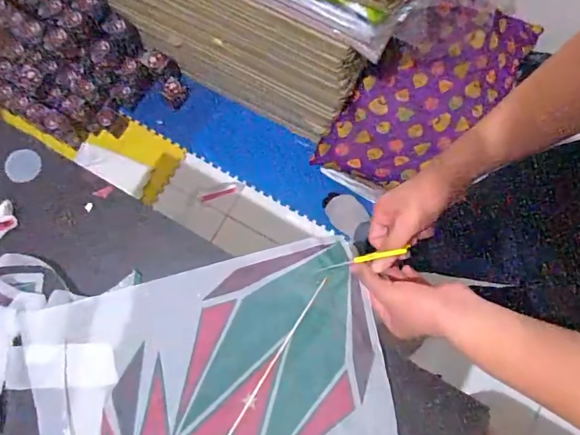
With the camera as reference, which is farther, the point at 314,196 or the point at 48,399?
the point at 314,196

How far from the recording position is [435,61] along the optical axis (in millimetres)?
1029

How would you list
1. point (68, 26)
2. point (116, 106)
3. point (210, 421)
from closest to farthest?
1. point (210, 421)
2. point (68, 26)
3. point (116, 106)

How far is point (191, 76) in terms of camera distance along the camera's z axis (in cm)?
132.4

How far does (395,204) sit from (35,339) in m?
0.45

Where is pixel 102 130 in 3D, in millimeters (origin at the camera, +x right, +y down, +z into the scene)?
(-563, -262, 1344)

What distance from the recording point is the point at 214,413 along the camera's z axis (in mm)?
515

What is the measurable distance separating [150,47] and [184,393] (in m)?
1.07

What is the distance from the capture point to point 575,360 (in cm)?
36.1

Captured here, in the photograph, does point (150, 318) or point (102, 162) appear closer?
point (150, 318)

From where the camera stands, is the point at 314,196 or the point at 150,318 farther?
the point at 314,196

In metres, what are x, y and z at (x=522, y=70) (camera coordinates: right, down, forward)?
(0.581, -0.366, 1.107)

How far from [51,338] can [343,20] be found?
677 mm

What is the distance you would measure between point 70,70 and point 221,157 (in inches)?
19.05

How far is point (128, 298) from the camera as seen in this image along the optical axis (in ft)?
1.78

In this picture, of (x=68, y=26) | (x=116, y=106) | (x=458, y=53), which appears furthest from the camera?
(x=116, y=106)

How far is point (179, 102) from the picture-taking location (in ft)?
4.47

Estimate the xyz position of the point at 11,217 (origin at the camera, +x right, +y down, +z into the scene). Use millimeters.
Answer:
(-356, 0, 573)

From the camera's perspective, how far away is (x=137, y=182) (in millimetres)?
1362

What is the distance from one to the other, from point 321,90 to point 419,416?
76.6 cm

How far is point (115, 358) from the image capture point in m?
0.53

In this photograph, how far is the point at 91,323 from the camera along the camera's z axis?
21.22 inches

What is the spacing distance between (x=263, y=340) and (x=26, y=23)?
1.13m
